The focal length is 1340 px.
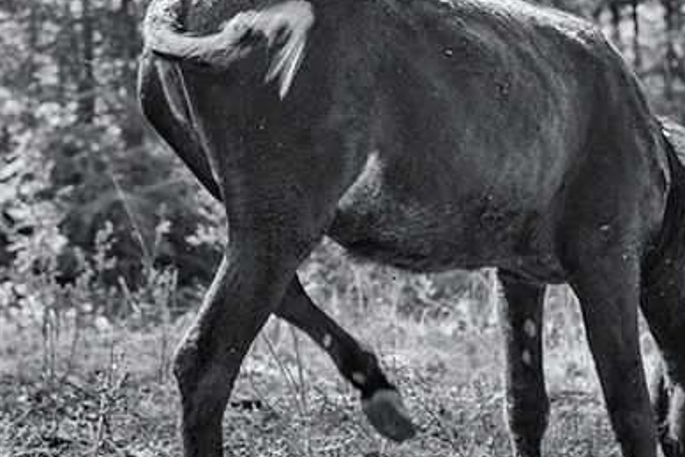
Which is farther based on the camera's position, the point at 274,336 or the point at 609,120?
the point at 274,336

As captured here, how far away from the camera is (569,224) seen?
4030mm

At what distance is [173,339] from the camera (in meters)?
7.06

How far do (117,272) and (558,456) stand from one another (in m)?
8.23

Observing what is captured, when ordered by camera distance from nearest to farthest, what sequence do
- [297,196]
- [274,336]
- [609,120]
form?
[297,196]
[609,120]
[274,336]

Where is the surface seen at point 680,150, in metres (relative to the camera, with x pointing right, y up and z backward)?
(1.10, 0.25, -4.50)

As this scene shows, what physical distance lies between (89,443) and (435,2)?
7.27 feet

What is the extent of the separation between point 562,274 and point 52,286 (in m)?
3.17

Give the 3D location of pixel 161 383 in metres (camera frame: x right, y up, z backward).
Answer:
(-0.83, -0.72, -6.10)

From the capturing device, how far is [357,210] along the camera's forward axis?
377cm

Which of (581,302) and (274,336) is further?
(274,336)

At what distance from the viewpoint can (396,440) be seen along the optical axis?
3737 mm

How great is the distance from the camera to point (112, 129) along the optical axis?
47.4 feet

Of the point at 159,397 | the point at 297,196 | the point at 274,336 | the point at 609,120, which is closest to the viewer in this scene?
the point at 297,196

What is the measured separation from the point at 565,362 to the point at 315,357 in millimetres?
1475

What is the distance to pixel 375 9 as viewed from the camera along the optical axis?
12.3ft

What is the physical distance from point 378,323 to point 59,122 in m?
7.71

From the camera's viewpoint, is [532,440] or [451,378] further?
[451,378]

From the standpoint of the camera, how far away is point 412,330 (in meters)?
7.98

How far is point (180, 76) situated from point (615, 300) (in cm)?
142

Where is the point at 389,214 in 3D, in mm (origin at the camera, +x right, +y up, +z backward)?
(129, 39, -3768)

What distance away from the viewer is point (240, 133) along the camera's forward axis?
3.51 meters

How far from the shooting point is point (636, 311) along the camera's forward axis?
4.02 meters
